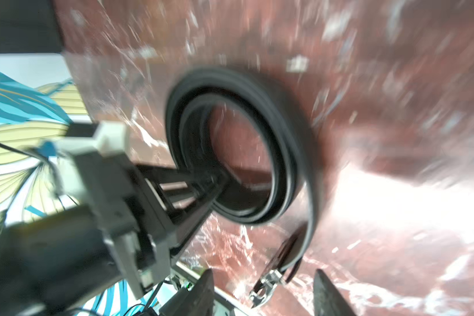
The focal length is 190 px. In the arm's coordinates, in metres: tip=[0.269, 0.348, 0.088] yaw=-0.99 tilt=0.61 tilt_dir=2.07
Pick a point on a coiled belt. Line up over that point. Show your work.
Coiled belt: at (210, 86)
Where the gripper would land: (313, 211)
Error right in the image ≈ -0.078 m
Error up in the image ≈ 0.078 m
Image right, in the arm's axes = (cos(yaw), sin(yaw)) = (cos(-0.99), sin(-0.99)) = (0.549, -0.836)
Image up, in the arm's axes = (-sin(yaw), cos(yaw)) = (0.836, 0.549)
Move = error right * image right + error up * image up = -0.078 * (0.549, -0.836) + 0.078 * (0.836, 0.549) = (0.022, 0.108) m
Goal = tip + move = (0.269, 0.348) + (0.022, 0.108) = (0.291, 0.456) m
Length of the move = sqrt(0.022^2 + 0.108^2) = 0.110 m
Lined up before moving (within 0.02 m)? 0.110 >= 0.02, so no
